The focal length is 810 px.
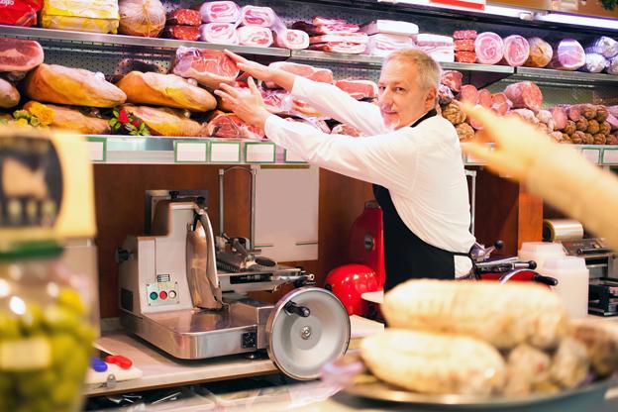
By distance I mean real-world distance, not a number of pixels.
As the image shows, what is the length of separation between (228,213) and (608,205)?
3087 mm

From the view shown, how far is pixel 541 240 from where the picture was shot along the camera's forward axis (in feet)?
15.3

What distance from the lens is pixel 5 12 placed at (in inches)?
122

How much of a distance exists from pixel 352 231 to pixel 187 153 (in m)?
1.32

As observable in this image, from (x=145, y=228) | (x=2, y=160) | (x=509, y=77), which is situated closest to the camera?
(x=2, y=160)

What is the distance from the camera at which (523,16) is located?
4.47 meters

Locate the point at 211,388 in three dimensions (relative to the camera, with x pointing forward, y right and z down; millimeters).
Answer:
(3562, -429, 803)

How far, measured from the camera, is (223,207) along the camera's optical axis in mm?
4082

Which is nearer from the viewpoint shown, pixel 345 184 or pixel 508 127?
pixel 508 127

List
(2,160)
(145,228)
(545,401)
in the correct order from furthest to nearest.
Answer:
(145,228)
(545,401)
(2,160)

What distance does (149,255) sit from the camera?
11.5ft

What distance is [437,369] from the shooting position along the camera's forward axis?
1.16m

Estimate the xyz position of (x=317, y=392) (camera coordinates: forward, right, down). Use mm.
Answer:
(2887, 30, 665)

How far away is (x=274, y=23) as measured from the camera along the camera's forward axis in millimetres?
3742

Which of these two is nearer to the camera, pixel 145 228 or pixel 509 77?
pixel 145 228

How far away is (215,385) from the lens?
11.8 ft

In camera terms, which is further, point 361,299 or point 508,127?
point 361,299

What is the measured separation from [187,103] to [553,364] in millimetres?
2500

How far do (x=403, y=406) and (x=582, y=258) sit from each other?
11.4 feet

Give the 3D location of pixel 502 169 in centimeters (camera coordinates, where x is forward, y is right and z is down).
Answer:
(121, 29, -5)

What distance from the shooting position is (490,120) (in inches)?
47.3

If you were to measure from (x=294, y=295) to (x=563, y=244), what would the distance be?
2.04 meters

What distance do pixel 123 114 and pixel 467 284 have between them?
7.52 feet
